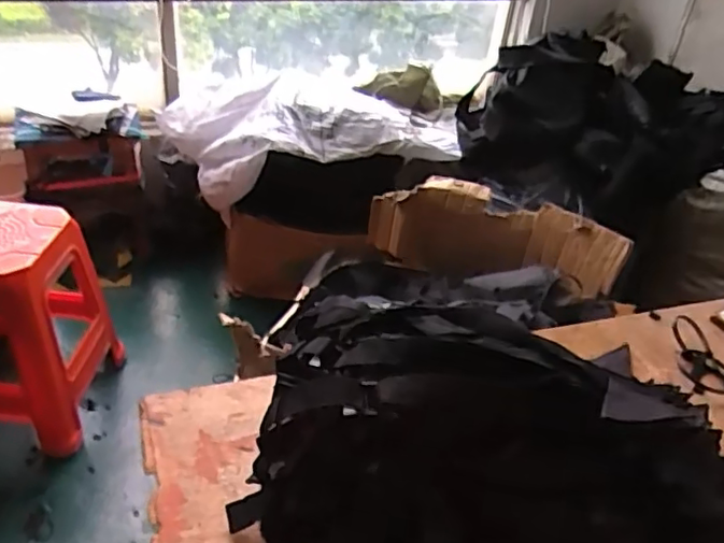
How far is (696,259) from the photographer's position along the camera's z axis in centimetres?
153.4

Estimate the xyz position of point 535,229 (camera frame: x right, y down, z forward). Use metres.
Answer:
(0.339, -0.083, 1.293)

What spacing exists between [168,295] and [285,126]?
59.9cm

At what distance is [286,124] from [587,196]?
2.402 feet

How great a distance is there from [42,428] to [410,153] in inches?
43.07

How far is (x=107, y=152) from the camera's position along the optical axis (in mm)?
1745

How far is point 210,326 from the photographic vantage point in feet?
5.84

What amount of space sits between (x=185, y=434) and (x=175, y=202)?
143.0 cm

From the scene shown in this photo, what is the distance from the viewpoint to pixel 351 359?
0.53 meters

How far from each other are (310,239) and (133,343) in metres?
0.54

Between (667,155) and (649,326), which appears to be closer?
(649,326)

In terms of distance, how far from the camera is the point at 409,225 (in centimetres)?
142.1

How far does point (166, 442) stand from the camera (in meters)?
0.61

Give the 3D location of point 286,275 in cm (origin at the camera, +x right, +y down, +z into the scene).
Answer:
(-20.2, 1.1, 170.0)

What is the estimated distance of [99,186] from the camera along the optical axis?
176.3cm

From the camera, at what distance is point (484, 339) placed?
53.9 centimetres

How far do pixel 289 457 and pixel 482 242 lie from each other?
36.43 inches

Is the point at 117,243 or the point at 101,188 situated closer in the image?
the point at 101,188

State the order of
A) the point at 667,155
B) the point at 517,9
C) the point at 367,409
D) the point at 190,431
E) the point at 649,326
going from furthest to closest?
the point at 517,9 > the point at 667,155 > the point at 649,326 > the point at 190,431 > the point at 367,409

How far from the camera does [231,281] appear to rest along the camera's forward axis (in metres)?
1.81

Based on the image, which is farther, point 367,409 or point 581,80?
point 581,80

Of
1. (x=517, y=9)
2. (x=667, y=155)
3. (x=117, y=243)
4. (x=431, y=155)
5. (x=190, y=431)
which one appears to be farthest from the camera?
(x=517, y=9)

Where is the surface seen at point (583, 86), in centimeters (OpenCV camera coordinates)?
(53.0, -44.6, 158.3)
